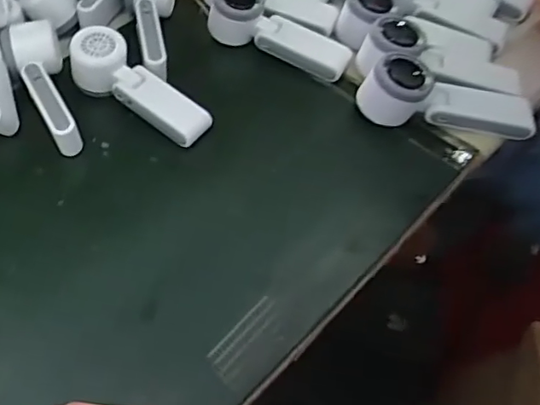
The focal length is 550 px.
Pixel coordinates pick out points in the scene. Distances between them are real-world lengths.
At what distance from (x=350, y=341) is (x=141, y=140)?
2.176 ft

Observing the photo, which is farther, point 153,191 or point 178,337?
point 153,191

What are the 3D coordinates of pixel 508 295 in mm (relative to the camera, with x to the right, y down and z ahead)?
(379, 149, 978)

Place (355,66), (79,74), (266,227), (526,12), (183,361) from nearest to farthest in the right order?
(183,361) < (266,227) < (79,74) < (355,66) < (526,12)

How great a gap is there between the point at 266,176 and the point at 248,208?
0.139 ft

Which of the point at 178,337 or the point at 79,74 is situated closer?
the point at 178,337

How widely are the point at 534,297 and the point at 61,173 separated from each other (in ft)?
2.513

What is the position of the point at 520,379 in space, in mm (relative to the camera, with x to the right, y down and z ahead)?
(258, 186, 640)

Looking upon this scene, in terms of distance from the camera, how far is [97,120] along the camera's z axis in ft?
1.827

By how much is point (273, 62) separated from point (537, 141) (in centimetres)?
33.1

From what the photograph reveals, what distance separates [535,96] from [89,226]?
1.649ft

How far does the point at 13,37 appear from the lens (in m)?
0.536

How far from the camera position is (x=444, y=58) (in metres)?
0.612

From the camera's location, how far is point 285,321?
45.2 cm

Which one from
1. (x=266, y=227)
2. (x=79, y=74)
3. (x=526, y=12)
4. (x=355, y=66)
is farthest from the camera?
(x=526, y=12)

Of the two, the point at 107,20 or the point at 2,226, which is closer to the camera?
the point at 2,226

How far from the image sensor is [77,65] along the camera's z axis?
541mm

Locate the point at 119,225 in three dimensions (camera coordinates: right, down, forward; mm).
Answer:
(-136, 21, 487)

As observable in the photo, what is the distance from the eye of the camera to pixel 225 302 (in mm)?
459

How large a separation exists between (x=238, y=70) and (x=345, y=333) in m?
0.596

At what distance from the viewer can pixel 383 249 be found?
0.504 metres

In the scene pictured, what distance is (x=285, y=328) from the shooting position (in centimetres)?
44.9

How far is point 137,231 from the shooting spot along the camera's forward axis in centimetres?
48.5
